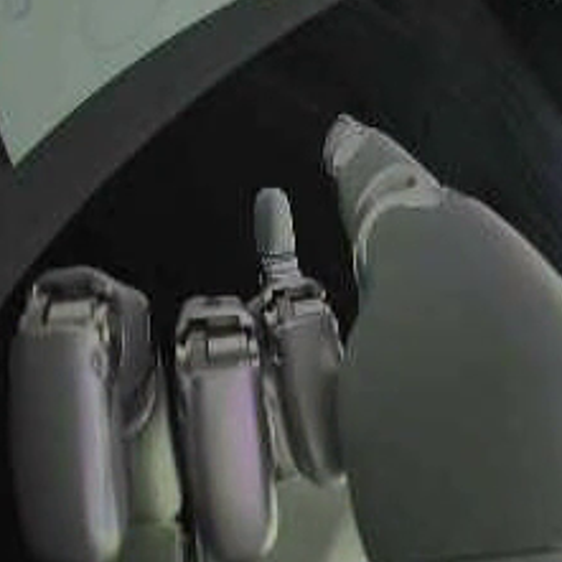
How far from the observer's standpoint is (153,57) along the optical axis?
0.25 meters

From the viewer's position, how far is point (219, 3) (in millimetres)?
254

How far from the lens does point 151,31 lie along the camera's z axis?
21.2cm

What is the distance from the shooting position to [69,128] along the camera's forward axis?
21.4cm

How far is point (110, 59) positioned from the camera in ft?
0.65

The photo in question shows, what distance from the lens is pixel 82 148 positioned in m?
0.24

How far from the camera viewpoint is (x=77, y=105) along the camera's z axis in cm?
19.5

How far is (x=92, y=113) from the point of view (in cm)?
22.7

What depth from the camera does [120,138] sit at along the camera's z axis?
28.2 centimetres
